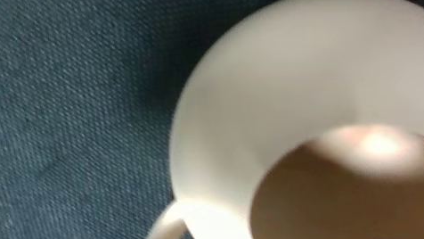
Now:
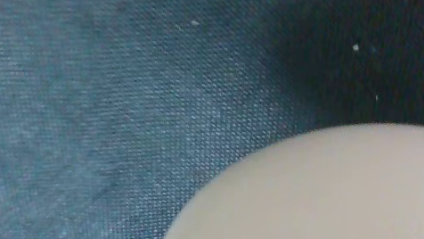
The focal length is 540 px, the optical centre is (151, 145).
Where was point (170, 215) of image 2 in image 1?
[125, 190]
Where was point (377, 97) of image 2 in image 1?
hidden
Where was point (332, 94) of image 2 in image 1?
hidden
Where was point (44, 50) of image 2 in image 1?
out of view
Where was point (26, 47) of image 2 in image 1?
out of view
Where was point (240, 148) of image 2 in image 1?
hidden
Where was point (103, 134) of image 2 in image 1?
[36, 100]
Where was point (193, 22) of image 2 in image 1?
out of view
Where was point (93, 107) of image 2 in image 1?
[20, 69]
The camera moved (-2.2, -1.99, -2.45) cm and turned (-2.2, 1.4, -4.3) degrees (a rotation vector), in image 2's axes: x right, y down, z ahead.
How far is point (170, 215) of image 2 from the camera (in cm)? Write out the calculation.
In image 1: (125, 190)
Lens distortion: small
With the camera's turn undone = (125, 190) rotated by (2.2, -1.4, 4.3) degrees = (109, 167)
Disparity in x = 109 - 170 = -61 px
Pixels from centre = 109 - 151 = -42 px
Depth = (focal length * move right - pixels from centre * move ahead) / disparity = (540 * (-2.2) - (-42) * (-2.45)) / (-61) = (-1188 - 102.9) / (-61) = -1290.9 / (-61) = 21.2 cm
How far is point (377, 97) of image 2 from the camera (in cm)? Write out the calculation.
In image 1: hidden, so can't triangulate
Depth by eye: about 18.2 cm
